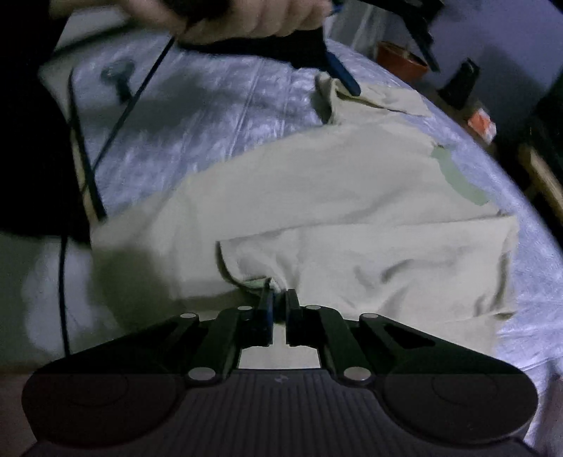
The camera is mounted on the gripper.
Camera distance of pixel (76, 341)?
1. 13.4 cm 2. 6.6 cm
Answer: 1.
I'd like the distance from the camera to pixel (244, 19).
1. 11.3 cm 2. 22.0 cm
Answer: 1.
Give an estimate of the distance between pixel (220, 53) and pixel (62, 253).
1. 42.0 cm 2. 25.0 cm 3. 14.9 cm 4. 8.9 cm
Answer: 1.
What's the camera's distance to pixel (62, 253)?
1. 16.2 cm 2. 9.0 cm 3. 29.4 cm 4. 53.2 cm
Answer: 1.
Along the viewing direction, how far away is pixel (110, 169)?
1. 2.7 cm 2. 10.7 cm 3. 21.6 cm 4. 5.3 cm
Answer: 3.
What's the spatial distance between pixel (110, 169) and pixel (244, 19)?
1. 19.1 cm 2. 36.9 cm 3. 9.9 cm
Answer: 1.
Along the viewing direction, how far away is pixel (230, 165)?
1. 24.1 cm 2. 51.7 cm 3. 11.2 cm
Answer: 1.
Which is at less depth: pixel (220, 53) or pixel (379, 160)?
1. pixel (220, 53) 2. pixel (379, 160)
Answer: 2.
